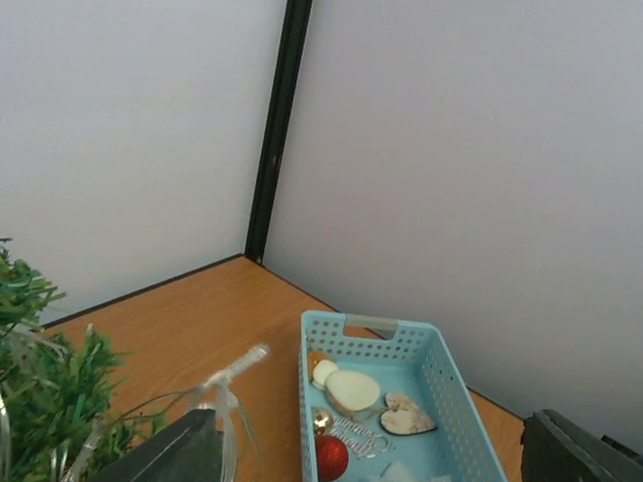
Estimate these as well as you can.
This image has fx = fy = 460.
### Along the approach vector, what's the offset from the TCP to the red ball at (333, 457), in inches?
11.5 inches more.

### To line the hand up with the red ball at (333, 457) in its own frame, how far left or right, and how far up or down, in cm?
Move the gripper 4.2 centimeters to the left and 31.7 centimeters down.

